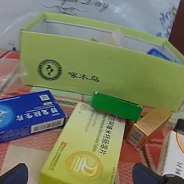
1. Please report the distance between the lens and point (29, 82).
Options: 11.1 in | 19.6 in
11.1 in
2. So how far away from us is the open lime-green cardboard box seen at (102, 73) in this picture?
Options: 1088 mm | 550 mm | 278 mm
278 mm
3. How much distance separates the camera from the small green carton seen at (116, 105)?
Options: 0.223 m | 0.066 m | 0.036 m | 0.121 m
0.223 m
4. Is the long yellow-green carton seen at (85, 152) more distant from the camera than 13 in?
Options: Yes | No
No
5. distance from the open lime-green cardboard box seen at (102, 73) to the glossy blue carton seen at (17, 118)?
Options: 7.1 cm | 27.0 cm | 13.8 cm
13.8 cm
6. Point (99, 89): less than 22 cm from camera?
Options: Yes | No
No
